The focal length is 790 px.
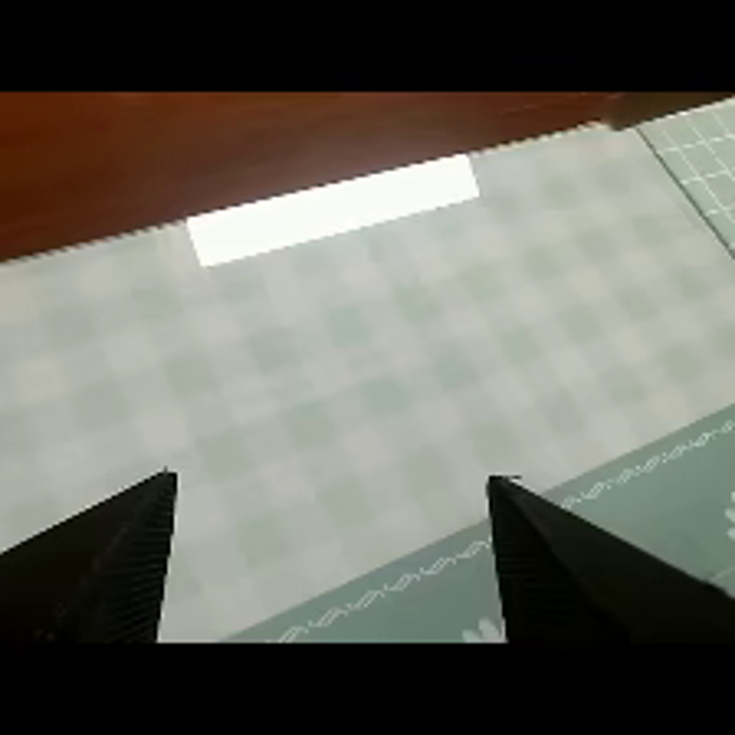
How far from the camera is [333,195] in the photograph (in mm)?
799

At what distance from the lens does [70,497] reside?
2.010 feet

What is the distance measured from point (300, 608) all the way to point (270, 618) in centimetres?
2.4

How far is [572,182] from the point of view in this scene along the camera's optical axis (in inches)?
35.02

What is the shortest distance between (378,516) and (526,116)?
1.735 feet

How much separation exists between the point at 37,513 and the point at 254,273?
0.936ft

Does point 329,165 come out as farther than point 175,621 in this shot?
Yes

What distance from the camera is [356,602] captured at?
2.051 feet

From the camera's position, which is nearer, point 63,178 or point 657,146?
point 63,178

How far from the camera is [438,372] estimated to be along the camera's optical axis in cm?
73.7

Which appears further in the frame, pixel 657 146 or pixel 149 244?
pixel 657 146

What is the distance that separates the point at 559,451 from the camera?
2.392 ft

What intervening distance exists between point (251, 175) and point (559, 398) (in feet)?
1.227

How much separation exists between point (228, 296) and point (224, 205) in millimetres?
104

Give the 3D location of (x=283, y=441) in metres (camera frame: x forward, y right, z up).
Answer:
(0.672, -0.050, -0.052)

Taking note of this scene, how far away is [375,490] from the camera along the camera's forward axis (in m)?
0.671

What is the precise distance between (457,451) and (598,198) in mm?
374

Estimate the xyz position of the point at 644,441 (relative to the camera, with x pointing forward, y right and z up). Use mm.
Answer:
(755, 290, -58)

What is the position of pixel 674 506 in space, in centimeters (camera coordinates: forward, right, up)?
(73.0, 30.7, -11.7)

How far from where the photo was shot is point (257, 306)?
72.3cm

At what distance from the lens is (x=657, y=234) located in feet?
2.904
